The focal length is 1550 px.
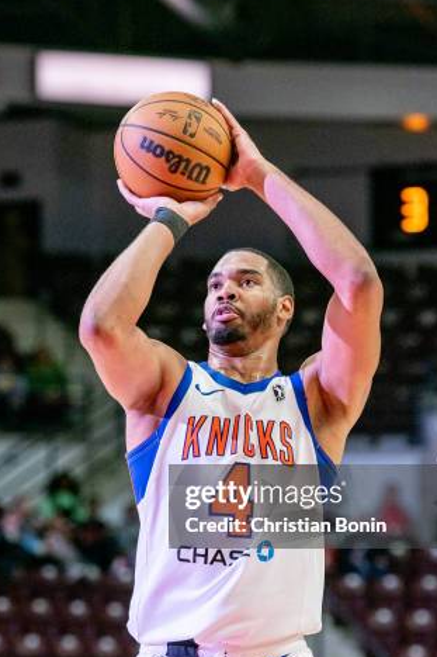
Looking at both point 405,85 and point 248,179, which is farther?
point 405,85

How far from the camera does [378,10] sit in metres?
17.2

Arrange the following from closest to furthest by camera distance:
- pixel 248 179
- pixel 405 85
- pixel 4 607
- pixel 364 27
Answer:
pixel 248 179, pixel 4 607, pixel 405 85, pixel 364 27

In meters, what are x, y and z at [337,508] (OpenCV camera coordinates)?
(0.32, 0.49, 4.20)

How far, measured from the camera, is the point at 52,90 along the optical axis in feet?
45.7

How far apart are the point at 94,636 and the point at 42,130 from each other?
9.76 m

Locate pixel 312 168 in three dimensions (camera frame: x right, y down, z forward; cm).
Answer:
(125, -212, 2054)

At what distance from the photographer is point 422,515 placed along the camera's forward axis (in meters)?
13.3

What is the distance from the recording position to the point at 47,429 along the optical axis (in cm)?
1628

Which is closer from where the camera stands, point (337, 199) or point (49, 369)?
point (49, 369)

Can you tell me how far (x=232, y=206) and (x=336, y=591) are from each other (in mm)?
8613

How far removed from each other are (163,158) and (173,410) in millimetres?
687

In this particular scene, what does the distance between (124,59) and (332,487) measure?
34.1 ft

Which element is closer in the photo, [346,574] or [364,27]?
[346,574]

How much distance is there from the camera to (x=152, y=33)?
57.9ft

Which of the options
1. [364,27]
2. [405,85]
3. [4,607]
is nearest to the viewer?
[4,607]

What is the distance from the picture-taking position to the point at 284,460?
377 cm

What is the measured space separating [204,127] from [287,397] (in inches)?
29.9

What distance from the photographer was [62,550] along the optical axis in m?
13.4

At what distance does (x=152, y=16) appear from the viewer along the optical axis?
17403 mm

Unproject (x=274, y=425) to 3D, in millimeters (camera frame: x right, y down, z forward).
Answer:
(138, 238, 3795)

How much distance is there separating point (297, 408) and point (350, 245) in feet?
1.47

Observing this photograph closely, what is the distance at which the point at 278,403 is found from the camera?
3.85 metres
